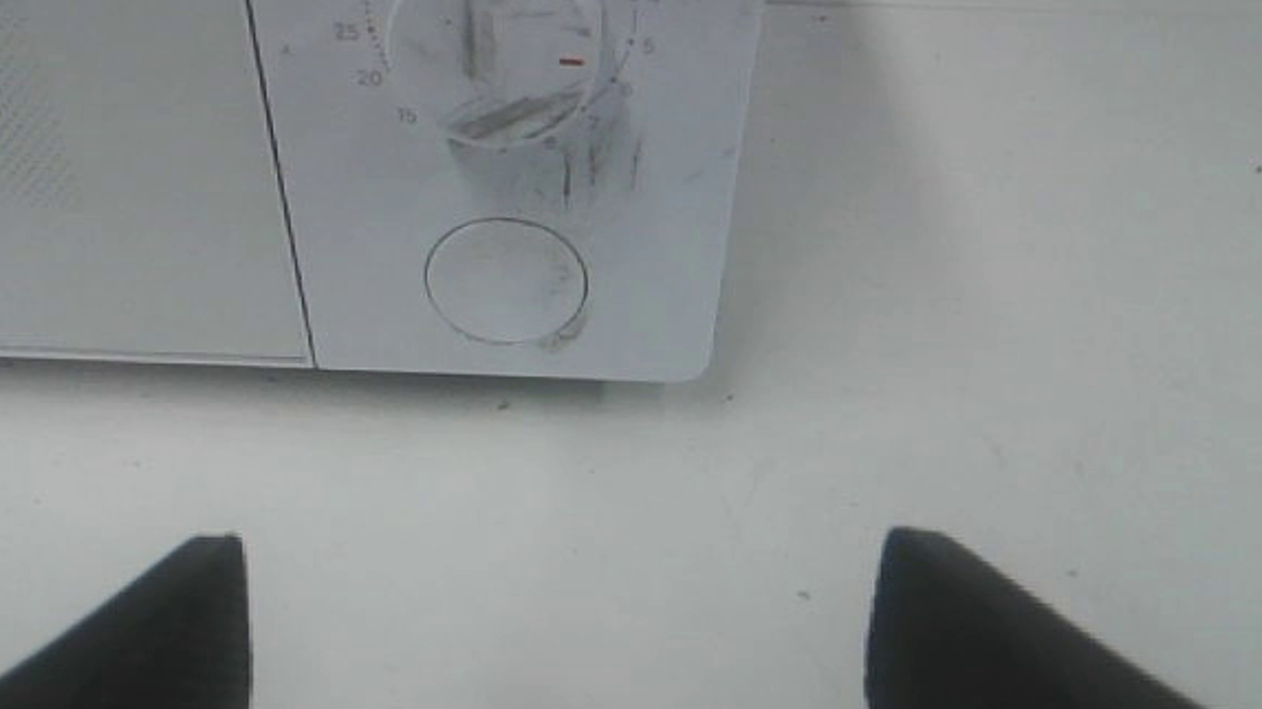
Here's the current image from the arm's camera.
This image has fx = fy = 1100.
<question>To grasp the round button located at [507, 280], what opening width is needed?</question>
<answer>3.6 centimeters</answer>
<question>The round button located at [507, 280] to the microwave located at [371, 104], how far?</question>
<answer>5.0 centimeters</answer>
